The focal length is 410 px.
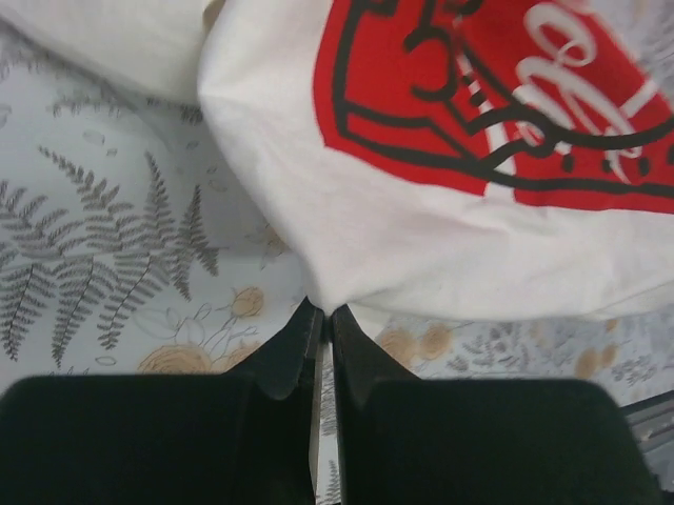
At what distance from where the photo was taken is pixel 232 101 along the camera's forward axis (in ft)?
0.511

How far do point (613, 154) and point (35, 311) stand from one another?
1.005 ft

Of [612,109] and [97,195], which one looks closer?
[97,195]

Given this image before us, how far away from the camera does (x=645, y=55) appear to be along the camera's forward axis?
0.375m

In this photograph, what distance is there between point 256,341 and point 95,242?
10.1cm

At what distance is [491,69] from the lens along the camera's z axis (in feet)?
0.725

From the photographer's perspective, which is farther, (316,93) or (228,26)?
(316,93)

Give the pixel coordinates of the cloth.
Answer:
(421, 231)

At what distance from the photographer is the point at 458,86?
216 millimetres

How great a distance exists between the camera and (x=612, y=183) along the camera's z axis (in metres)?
0.226

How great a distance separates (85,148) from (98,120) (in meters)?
0.014

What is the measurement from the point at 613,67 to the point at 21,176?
0.966ft

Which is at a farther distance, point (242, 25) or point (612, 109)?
point (612, 109)

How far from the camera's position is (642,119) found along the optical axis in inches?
8.77

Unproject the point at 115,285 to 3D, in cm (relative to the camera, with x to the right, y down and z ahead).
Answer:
(-10.5, 1.4, 20.2)

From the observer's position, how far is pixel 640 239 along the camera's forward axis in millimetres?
232

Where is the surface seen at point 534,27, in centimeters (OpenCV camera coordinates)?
(10.8, -12.0, 21.4)

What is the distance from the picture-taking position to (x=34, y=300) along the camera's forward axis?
0.615 feet
